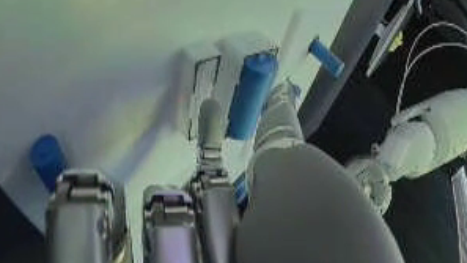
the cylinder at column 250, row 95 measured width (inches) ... 0.8
